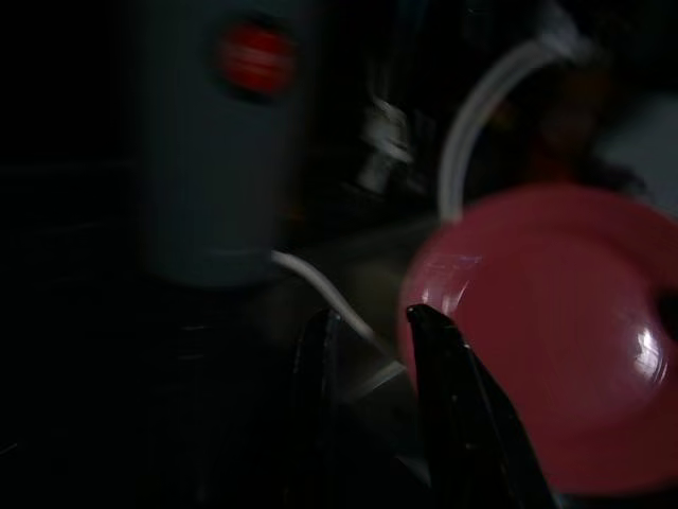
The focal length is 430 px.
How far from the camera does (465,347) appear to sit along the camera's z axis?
8.5 centimetres

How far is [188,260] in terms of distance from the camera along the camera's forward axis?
12.04 inches

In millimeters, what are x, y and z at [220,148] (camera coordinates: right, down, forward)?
(-79, -66, 274)

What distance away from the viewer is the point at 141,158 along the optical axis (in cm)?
28.1

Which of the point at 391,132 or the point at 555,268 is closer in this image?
the point at 555,268

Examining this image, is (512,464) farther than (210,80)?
No

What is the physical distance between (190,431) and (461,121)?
13.73 inches

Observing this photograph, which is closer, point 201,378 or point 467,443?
point 467,443

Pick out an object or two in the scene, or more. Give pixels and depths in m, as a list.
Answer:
- pink plate [552, 329]: 0.251 m

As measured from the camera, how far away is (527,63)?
445 mm

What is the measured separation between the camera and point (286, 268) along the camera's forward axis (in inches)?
15.64

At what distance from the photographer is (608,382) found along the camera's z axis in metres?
0.24

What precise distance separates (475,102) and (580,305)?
245 mm

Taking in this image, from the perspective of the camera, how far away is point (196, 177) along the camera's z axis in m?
0.28

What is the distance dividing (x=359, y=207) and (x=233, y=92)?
0.901 feet

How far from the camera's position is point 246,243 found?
0.32 m

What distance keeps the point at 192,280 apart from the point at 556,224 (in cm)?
25.2

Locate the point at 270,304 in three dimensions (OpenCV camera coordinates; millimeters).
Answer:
(-64, 46, 373)
